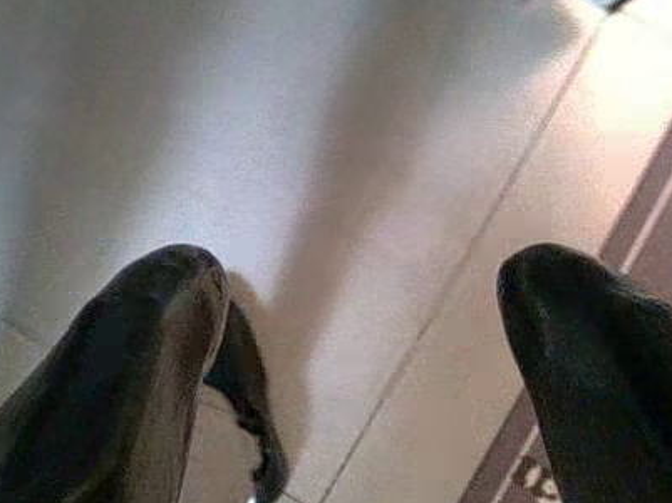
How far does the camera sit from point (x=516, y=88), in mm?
689 millimeters.
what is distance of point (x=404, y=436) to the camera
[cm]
Roughly 68.3 centimeters from the viewpoint.
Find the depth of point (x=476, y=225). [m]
Looks like 0.684 meters.
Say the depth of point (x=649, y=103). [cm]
About 69.9 centimeters.
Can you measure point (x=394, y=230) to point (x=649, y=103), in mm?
roughly 295 millimeters
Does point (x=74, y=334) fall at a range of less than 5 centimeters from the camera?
no
